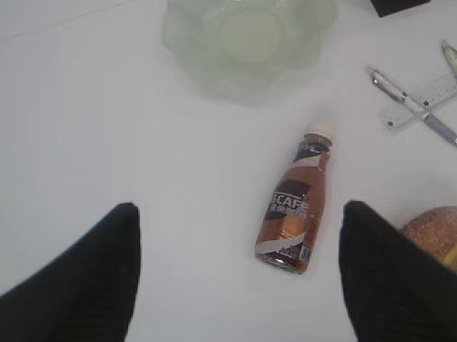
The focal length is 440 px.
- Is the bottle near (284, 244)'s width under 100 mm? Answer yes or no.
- Yes
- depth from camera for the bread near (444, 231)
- Around 427 mm.
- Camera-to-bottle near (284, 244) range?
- Looks like 442 mm.
